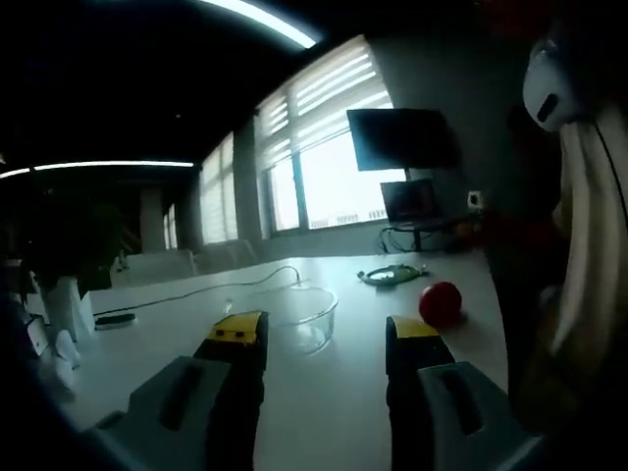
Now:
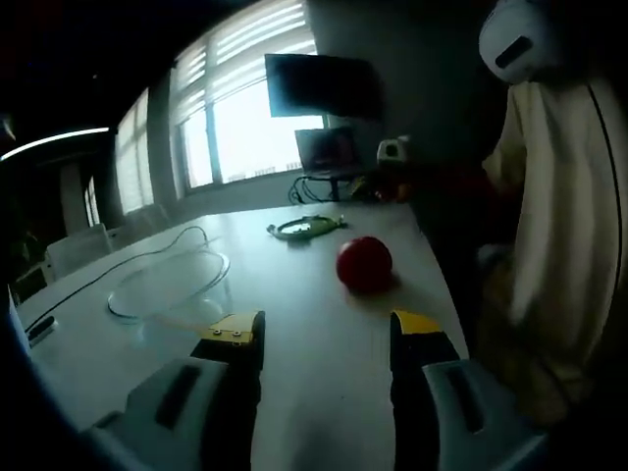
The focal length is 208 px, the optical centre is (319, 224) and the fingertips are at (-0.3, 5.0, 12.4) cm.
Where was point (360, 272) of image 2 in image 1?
[435, 311]
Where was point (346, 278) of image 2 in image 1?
[425, 316]
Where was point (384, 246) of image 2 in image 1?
[456, 289]
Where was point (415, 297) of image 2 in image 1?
[480, 335]
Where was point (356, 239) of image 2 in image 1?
[435, 284]
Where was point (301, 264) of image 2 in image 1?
[387, 306]
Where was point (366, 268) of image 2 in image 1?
[440, 307]
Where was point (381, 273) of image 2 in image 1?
[451, 311]
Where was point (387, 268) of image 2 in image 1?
[456, 307]
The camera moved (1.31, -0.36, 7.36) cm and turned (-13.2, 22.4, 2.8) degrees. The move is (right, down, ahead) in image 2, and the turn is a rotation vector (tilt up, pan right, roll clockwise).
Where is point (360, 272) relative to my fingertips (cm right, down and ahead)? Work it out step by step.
Same point in image 1: (435, 311)
Lens distortion: too large to triangulate
Estimated depth ≈ 22.4 cm
Right of the camera ≈ 4.6 cm
Down from the camera ≈ 5.3 cm
From the fingertips = (right, down, depth) - fingertips = (4.6, 5.3, 22.4) - (-0.3, 5.0, 12.4) = (4.9, 0.3, 10.0) cm
If I closed now, would that point be between the fingertips? no
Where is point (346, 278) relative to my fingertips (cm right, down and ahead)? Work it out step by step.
Same point in image 1: (425, 316)
Lens distortion: too large to triangulate
Estimated depth ≈ 23.0 cm
Right of the camera ≈ 3.1 cm
Down from the camera ≈ 6.1 cm
From the fingertips = (right, down, depth) - fingertips = (3.1, 6.1, 23.0) - (-0.3, 5.0, 12.4) = (3.4, 1.1, 10.6) cm
If I closed now, would that point be between the fingertips? no
